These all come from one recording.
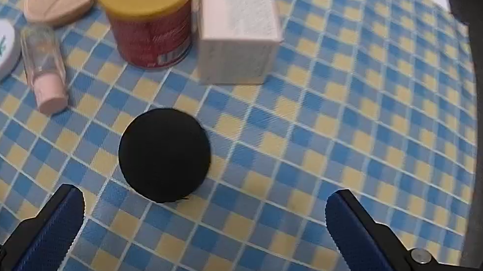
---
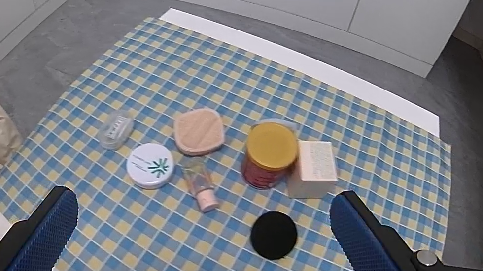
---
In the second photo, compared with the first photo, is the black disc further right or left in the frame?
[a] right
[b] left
a
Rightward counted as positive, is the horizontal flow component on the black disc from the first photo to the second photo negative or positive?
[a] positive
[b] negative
a
